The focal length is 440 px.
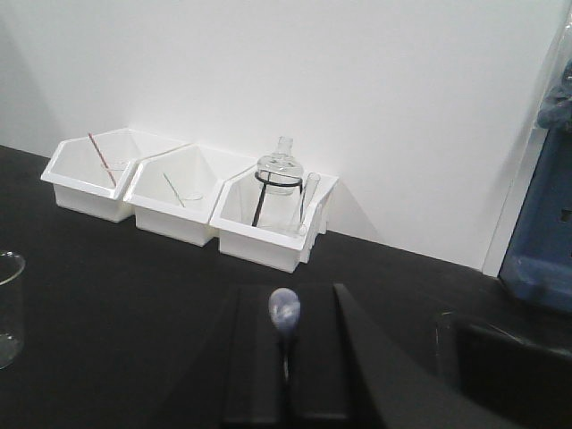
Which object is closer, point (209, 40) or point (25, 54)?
point (209, 40)

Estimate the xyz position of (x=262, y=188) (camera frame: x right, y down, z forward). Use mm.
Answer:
(-39, -20, 729)

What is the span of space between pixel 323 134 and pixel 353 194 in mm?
131

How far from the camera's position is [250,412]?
7.2cm

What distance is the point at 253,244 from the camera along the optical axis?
703 millimetres

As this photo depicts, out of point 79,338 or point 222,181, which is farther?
point 222,181

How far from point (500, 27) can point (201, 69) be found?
1.776 ft

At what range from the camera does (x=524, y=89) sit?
2.392ft

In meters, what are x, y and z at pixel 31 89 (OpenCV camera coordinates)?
(-0.585, -0.255, 1.022)

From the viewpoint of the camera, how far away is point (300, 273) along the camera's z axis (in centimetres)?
71.1

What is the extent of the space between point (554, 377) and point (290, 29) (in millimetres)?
682

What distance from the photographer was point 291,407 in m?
0.08

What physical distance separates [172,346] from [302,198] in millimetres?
334

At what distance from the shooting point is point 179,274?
2.144 feet

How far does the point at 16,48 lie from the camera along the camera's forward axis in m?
1.00

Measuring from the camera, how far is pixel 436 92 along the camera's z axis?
768 millimetres

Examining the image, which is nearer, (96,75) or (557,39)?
(557,39)
